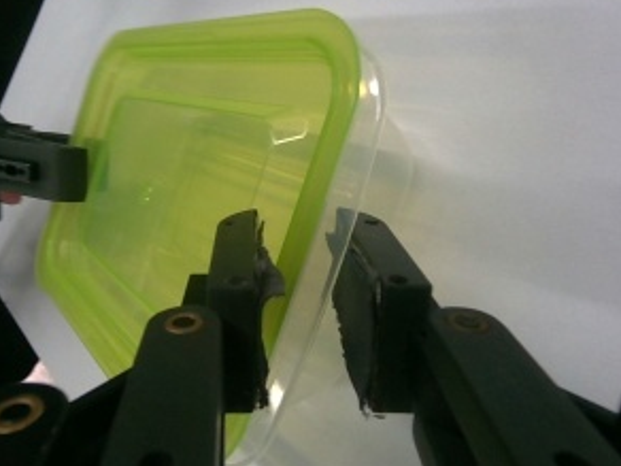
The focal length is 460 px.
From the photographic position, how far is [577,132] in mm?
127

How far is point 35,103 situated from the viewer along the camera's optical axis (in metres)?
0.363

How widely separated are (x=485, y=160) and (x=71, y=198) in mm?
156

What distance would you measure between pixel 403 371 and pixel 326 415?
3.20 inches

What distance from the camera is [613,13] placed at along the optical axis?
0.421ft

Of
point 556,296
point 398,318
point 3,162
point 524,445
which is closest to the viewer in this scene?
point 524,445

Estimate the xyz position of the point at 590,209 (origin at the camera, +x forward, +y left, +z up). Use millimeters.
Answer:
(122, -68, 6)

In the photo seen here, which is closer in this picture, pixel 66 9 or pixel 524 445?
pixel 524 445

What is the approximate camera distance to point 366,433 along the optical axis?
0.140 m

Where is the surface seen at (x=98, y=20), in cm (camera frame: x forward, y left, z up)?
(32.6, 15.8, 16.0)

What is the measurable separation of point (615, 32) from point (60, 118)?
1.095 feet

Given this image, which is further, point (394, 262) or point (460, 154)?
point (460, 154)

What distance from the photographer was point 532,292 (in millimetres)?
124

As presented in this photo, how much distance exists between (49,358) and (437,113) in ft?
0.801

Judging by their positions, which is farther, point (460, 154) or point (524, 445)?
point (460, 154)

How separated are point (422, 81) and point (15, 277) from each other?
299 millimetres

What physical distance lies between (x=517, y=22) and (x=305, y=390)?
0.431 feet

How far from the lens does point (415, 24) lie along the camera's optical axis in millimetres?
163

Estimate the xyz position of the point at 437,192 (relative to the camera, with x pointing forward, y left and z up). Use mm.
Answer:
(145, -38, 12)

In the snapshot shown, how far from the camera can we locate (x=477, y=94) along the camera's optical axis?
0.476 feet

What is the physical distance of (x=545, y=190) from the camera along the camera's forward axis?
5.05 inches

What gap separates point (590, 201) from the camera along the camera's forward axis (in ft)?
0.400

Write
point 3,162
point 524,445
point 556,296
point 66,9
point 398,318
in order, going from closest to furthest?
point 524,445
point 398,318
point 556,296
point 3,162
point 66,9
